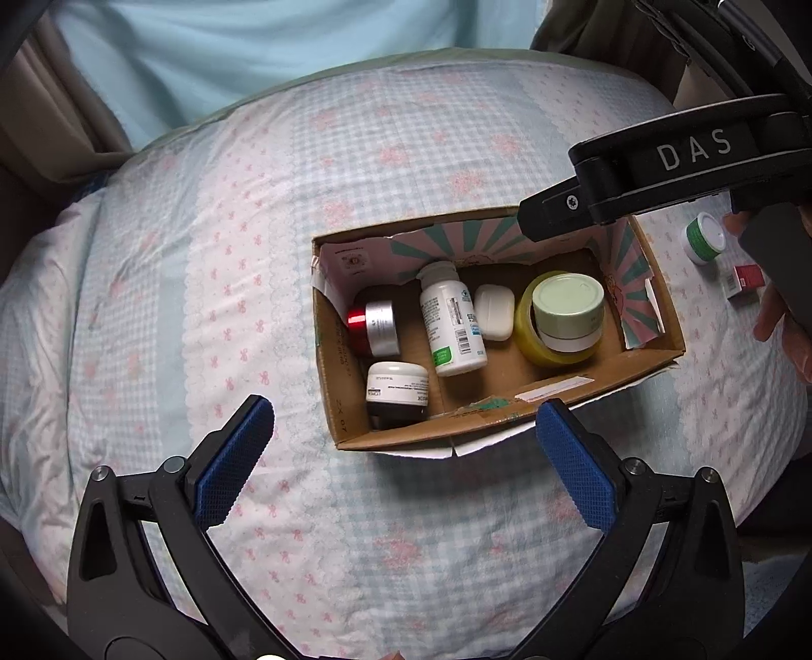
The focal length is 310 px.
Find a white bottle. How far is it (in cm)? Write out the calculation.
Location: (446, 305)
Endpoints: (425, 324), (474, 311)
Size in the image = √((474 − 425)² + (324 − 311)²) = 51 px
Physical size ≈ 4.6 cm
Depth = focal length × physical size ÷ size in the image = 310 × 4.6 ÷ 51 = 28.0 cm
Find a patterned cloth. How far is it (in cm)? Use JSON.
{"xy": [368, 555], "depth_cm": 24.6}
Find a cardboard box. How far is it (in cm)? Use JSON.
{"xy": [365, 257], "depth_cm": 28.1}
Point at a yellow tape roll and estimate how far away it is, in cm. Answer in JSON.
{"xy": [528, 342], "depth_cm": 27.6}
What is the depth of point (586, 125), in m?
0.407
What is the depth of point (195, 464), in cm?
7.0
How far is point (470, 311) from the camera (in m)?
0.283
